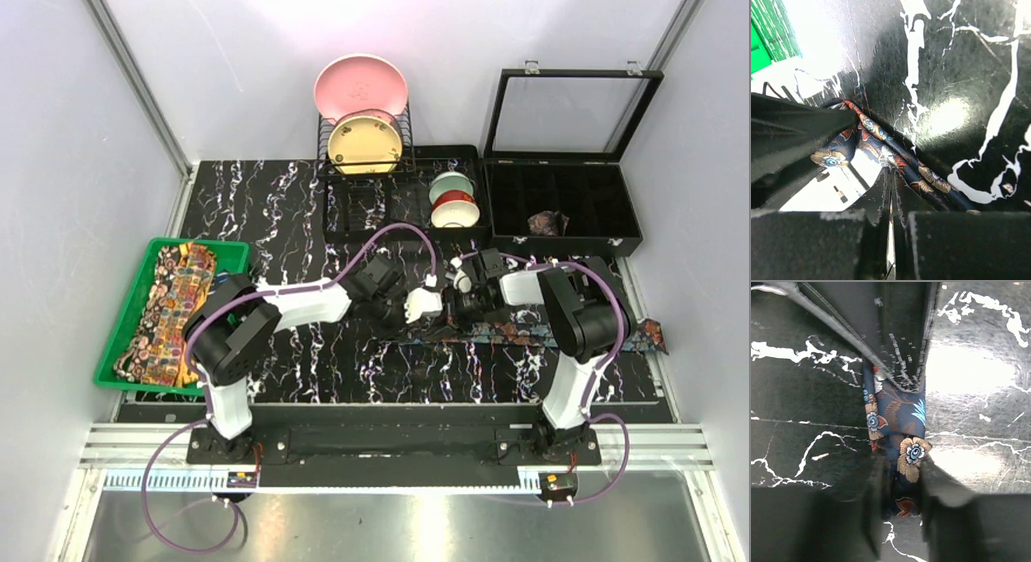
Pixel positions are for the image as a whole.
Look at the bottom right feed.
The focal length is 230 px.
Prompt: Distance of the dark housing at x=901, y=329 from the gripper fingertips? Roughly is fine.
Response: About 8 cm

